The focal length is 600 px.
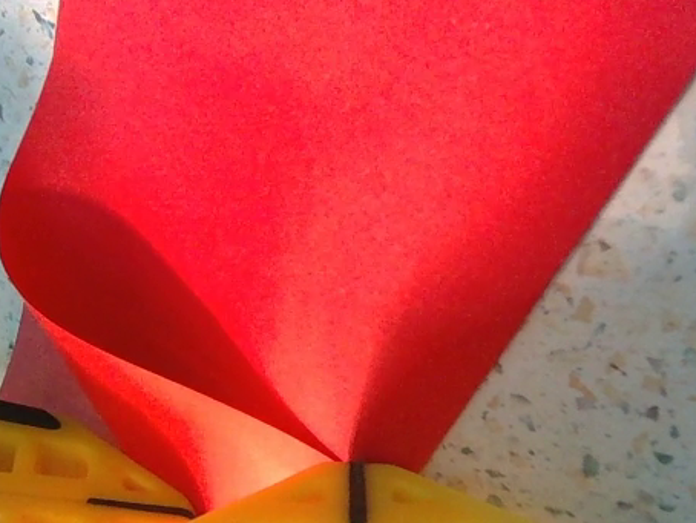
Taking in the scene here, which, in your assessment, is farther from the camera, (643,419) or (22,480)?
(22,480)

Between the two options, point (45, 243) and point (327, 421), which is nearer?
point (327, 421)

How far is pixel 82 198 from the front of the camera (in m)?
0.116

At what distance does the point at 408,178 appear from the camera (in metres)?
0.078

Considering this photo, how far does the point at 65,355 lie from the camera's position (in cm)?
13.3

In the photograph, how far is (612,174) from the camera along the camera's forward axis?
0.065 m

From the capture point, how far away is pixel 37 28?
0.366 ft

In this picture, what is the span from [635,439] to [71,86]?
0.355 ft

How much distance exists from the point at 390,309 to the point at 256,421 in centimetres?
3.7

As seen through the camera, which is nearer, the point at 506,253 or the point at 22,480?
the point at 506,253

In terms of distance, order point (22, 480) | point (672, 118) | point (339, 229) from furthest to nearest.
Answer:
1. point (22, 480)
2. point (339, 229)
3. point (672, 118)

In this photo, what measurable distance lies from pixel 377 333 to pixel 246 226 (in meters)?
0.027

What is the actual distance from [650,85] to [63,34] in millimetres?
97

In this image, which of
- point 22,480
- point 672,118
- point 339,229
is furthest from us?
point 22,480

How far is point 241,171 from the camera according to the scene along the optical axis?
0.306 ft

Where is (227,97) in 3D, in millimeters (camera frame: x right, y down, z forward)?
(-18, -25, 91)

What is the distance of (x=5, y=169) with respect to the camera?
0.131 m

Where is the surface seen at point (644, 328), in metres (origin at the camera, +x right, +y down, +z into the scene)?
(0.034, 0.008, 0.068)

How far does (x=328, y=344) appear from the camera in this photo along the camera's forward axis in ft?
0.303

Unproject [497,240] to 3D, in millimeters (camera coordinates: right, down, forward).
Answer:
(18, -3, 74)

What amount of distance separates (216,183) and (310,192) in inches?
0.72

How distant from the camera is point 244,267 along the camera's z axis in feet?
0.322

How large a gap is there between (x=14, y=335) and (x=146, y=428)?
0.173ft
